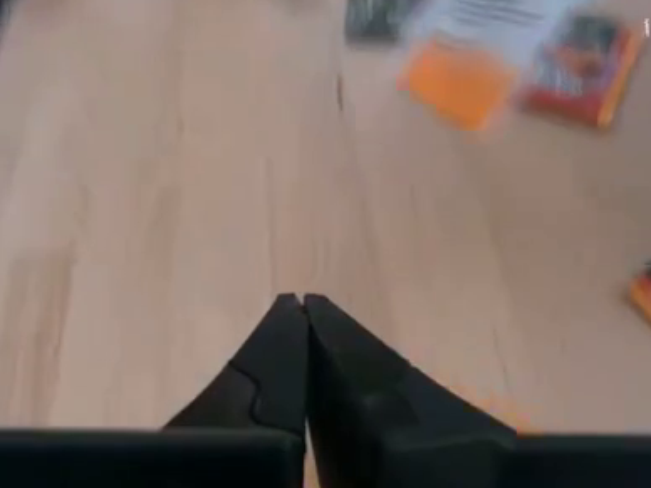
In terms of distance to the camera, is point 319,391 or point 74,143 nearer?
point 319,391

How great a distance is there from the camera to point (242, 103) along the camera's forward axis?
30.0cm

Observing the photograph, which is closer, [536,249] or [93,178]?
[536,249]

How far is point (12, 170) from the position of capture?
0.281m

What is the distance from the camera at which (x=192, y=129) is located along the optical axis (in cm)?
29.1

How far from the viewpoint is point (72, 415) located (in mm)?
202

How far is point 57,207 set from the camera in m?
0.264

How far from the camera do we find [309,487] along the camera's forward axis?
186 mm

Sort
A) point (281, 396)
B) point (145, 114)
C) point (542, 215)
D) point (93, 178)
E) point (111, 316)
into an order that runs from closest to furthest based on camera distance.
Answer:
point (281, 396)
point (111, 316)
point (542, 215)
point (93, 178)
point (145, 114)

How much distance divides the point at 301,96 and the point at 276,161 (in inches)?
1.93

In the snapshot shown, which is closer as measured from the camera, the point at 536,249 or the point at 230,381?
the point at 230,381

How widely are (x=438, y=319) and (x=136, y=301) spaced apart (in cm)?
12.7

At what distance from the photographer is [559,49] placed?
0.992 ft

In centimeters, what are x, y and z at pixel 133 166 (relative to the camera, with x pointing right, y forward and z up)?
(-10.2, 27.7, 4.1)

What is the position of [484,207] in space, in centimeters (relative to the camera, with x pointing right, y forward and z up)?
(6.8, 25.3, 1.6)

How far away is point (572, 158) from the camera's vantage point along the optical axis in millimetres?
266

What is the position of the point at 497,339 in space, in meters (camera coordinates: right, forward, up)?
(0.063, 0.217, -0.036)

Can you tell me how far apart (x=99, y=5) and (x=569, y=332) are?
1.167 feet

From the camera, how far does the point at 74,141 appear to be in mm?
291

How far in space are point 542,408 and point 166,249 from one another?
0.164 m

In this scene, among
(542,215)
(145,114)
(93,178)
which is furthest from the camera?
(145,114)

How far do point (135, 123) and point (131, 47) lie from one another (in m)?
0.073

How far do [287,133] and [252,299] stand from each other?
0.098 meters
